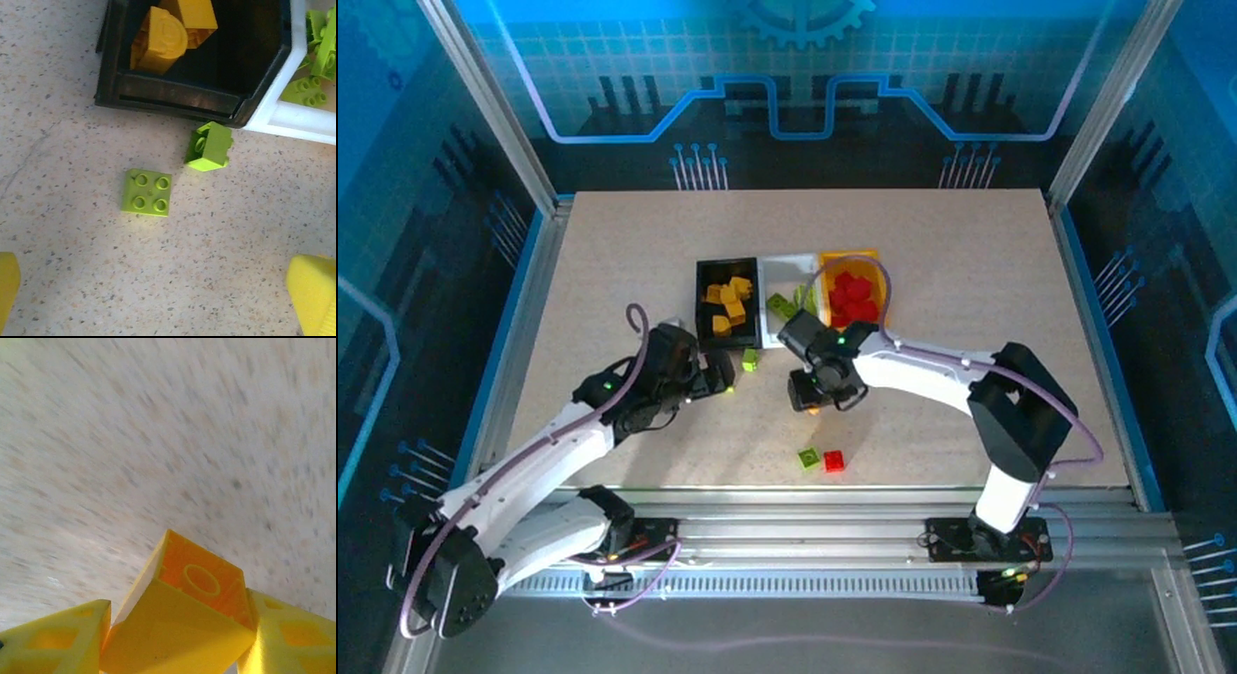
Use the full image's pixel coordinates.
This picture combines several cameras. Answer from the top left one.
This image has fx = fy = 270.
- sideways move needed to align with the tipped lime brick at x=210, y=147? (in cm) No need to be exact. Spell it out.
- four centimetres right
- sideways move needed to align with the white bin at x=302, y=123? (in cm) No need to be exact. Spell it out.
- twelve centimetres right
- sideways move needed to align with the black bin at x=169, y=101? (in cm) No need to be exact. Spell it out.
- one centimetre right
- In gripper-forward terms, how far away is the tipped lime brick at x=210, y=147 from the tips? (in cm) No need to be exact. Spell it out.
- twelve centimetres
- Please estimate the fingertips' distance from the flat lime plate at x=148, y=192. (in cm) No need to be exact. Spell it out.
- ten centimetres
